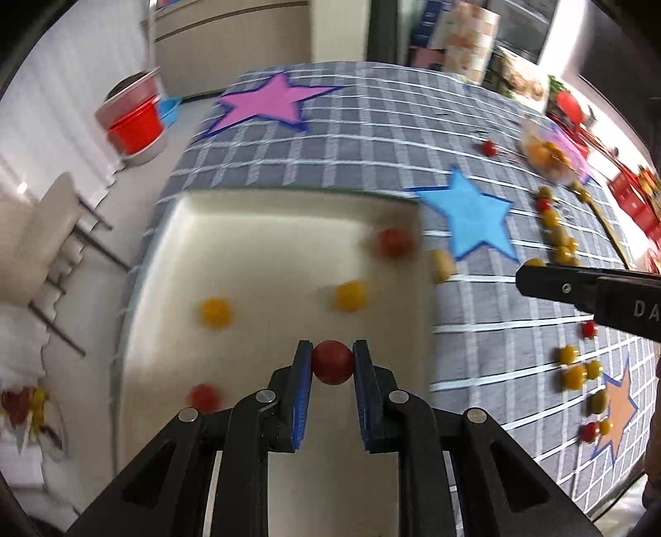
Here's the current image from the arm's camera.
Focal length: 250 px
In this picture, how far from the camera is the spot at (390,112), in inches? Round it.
approximately 12 in

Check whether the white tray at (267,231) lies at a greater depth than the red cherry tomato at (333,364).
yes

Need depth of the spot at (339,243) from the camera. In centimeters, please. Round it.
approximately 20 cm

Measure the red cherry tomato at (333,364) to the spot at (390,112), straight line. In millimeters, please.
approximately 343 mm

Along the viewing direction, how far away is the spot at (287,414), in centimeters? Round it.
approximately 7 cm

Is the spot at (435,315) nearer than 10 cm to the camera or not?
no

